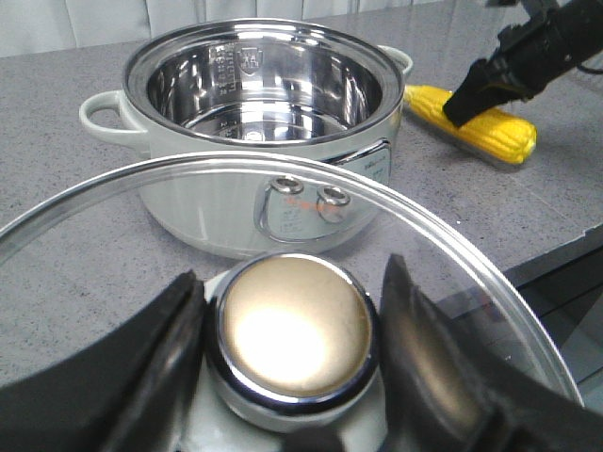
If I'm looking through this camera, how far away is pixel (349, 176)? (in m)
Depth: 0.225 m.
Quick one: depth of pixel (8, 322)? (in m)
I'd estimate 0.349 m.
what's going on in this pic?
A gripper is holding a clear lid by its round tan knob in front of a shiny silver pot on a gray speckled counter, with a black gripper at a yellow object in the back right.
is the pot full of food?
No, the inside of the pot that's in view looks empty.
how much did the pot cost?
Can't tell from the photo.
